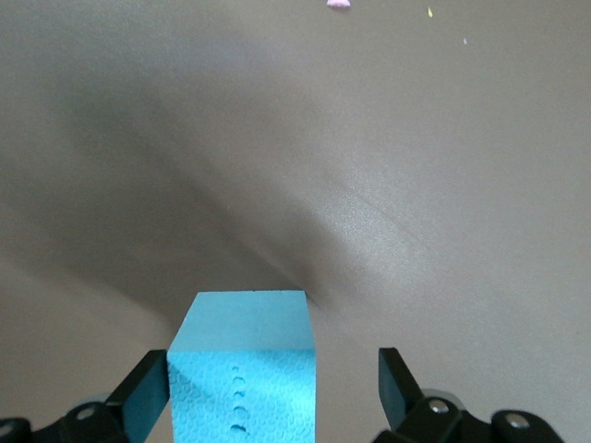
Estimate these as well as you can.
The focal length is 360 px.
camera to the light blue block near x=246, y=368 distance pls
~13.5 cm

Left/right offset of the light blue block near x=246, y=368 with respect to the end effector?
0.9 cm left

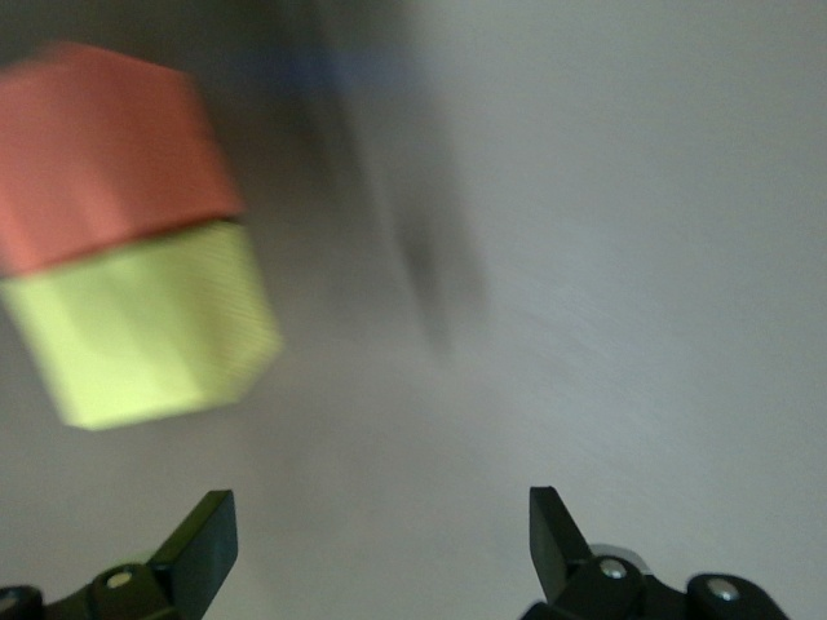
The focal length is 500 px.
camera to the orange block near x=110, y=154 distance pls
~15.9 cm

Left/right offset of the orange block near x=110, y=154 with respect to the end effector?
8.8 cm left

